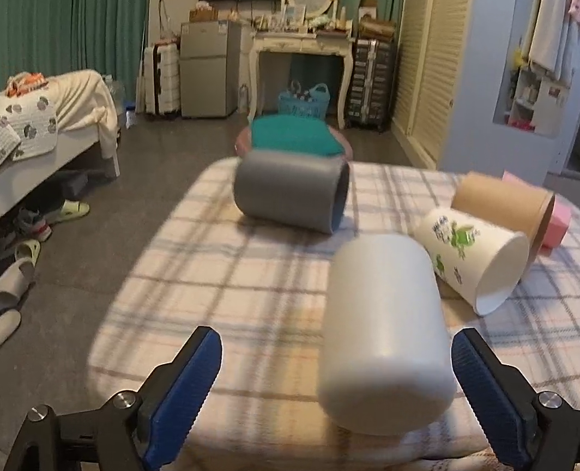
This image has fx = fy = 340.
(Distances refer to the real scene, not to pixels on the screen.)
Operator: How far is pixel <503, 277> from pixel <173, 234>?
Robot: 30.2 centimeters
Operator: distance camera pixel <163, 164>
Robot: 178.8 centimeters
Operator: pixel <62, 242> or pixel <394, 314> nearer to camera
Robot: pixel <394, 314>
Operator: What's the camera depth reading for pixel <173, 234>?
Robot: 31.9 centimeters
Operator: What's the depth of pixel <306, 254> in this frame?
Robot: 29.7 centimeters
